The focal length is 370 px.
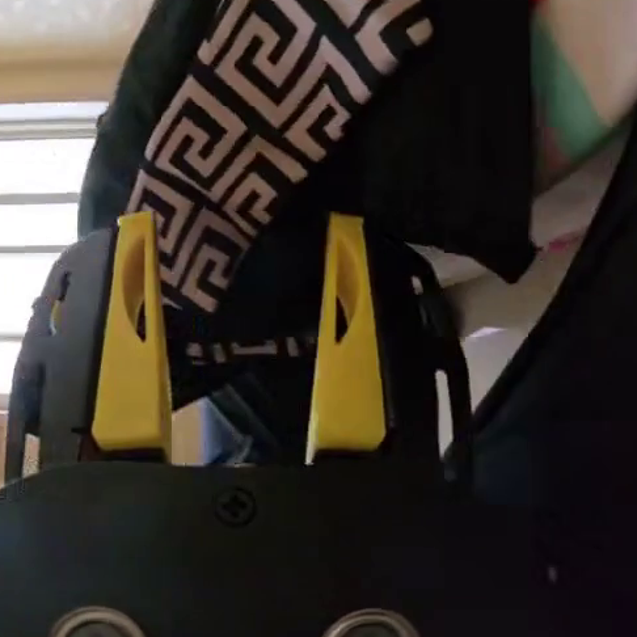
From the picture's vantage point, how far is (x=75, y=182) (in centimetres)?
193.1

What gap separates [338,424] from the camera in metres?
0.071

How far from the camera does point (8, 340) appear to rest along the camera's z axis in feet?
5.790

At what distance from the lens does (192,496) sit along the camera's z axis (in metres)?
0.051

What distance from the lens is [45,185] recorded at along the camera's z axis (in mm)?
1872

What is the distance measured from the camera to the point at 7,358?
1.732 m

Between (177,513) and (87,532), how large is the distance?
0.014 meters

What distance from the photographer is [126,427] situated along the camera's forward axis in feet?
0.203

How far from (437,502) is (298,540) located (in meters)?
0.023

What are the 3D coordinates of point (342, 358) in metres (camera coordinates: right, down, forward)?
(0.005, 0.008, 0.080)

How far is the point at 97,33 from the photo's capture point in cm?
147.8

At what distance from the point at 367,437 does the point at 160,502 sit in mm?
38

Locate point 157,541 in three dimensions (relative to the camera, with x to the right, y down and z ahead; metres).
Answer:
(-0.020, 0.033, 0.046)

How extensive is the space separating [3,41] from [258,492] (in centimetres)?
278.9

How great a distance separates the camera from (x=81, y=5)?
1.239 meters

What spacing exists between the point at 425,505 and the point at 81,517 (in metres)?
0.052

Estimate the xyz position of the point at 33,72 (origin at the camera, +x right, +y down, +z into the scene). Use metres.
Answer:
(-1.855, -1.550, 1.540)
